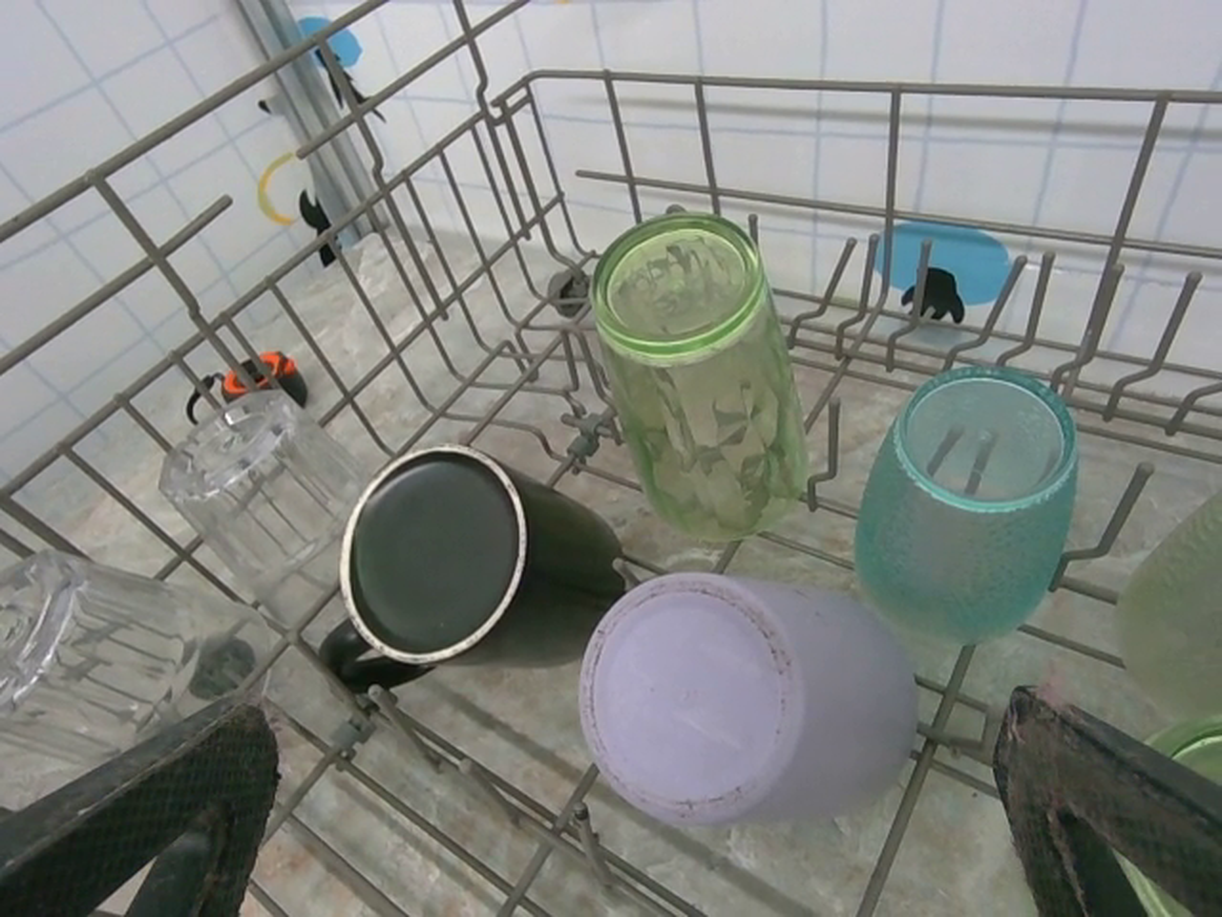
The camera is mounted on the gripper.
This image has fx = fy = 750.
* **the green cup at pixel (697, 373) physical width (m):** 0.067
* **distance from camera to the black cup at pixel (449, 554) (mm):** 268
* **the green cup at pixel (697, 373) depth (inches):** 9.7
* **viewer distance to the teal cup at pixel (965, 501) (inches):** 8.9
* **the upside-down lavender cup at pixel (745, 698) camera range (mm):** 175
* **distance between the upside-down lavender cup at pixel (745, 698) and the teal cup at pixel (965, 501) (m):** 0.100
